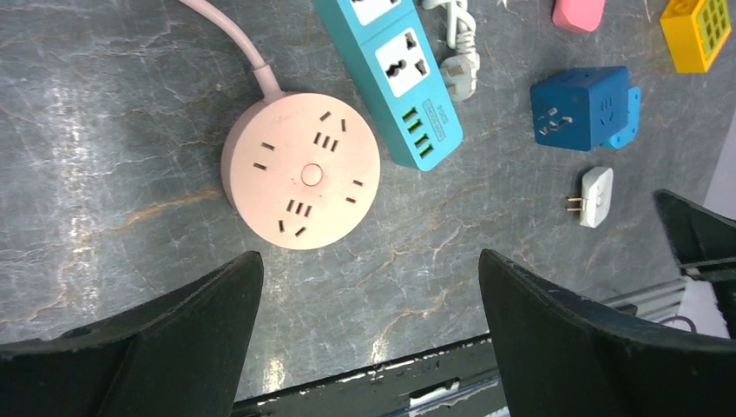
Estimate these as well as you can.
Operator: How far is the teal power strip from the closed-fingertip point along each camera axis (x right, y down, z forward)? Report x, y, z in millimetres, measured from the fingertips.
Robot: (2, -131, 81)
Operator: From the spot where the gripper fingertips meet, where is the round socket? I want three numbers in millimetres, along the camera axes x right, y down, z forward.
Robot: (-43, -54, 80)
